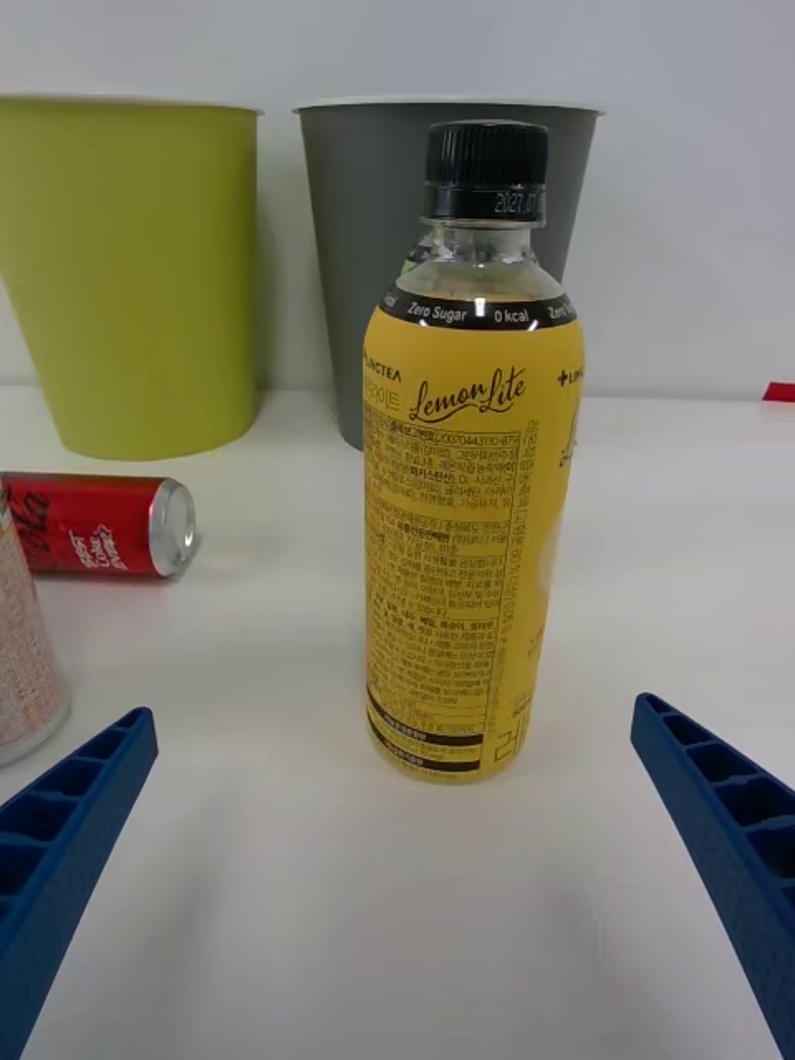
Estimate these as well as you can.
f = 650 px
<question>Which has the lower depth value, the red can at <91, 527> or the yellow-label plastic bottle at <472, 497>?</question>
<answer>yellow-label plastic bottle</answer>
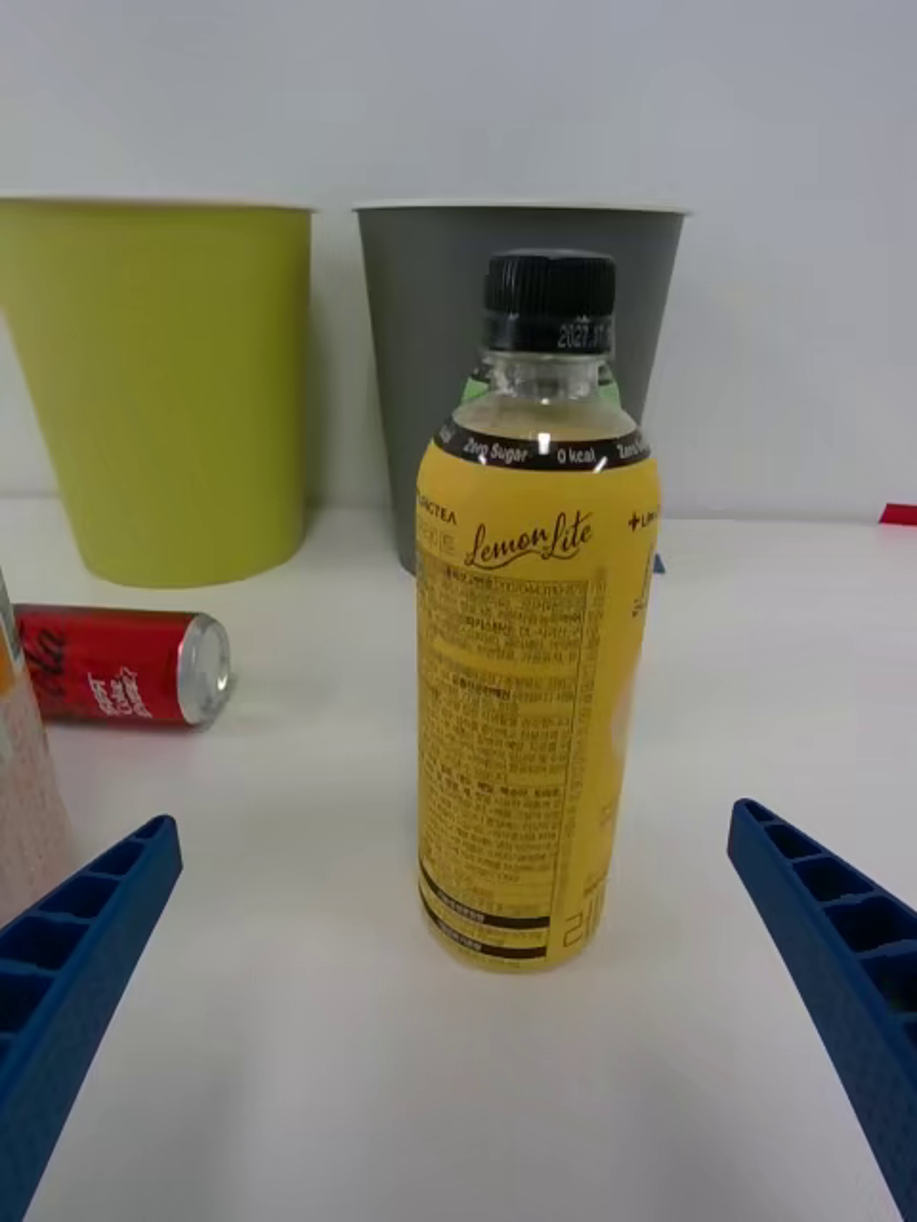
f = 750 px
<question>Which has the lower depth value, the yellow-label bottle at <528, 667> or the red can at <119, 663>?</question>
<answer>yellow-label bottle</answer>
